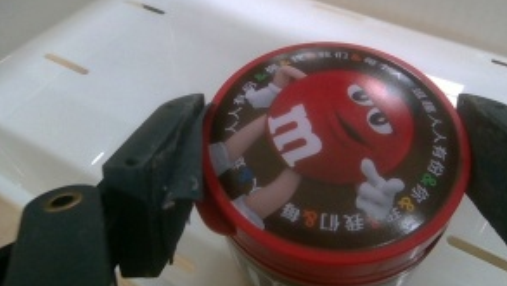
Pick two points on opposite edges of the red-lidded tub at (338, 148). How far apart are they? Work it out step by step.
Real span ~ 5.5 cm
Edges: (205, 164), (466, 180)
Span in pixels = sqrt((466 - 205)**2 + (180 - 164)**2) = 261 px
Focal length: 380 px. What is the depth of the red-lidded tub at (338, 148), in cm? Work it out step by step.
Depth = focal length * real span / span in pixels = 380 * 5.5 / 261 = 8.0 cm
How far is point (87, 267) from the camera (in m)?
0.05
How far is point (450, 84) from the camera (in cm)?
20.6
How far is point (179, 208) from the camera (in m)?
0.07
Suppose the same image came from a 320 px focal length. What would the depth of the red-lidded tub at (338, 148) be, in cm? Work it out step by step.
Depth = focal length * real span / span in pixels = 320 * 5.5 / 261 = 6.7 cm
